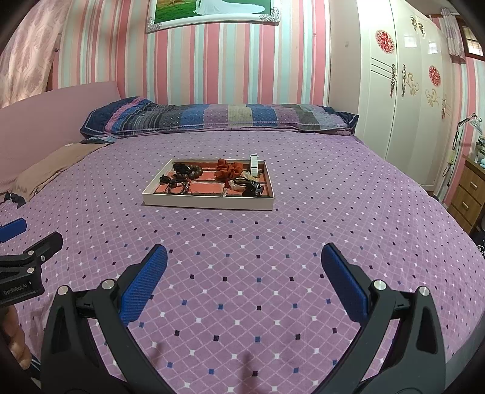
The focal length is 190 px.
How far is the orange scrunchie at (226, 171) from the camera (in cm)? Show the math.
Actual span ~ 8.4 cm
Opposite edges: (215, 168), (241, 174)
Apparent span = sqrt((241 - 215)**2 + (174 - 168)**2) = 27 px
Distance from the camera = focal length * actual span / apparent span = 190 * 8.4 / 27 = 59.1 cm
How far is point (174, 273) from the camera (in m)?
0.27
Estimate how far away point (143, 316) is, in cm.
19.9
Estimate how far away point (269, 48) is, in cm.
139.6
